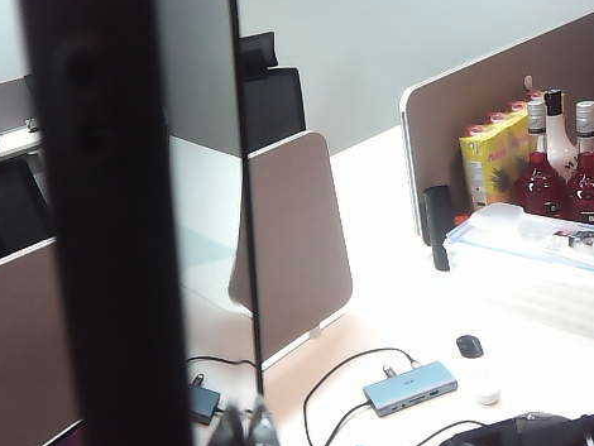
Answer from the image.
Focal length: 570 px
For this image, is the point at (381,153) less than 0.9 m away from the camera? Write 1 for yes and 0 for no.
0
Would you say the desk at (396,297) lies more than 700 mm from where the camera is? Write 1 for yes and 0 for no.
1
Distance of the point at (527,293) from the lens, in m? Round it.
Its depth is about 0.91 m.
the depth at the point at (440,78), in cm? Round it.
Roughly 108 cm from the viewpoint.
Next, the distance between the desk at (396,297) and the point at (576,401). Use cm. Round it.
It's about 36 cm.
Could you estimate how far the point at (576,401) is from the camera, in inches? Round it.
30 in, roughly.
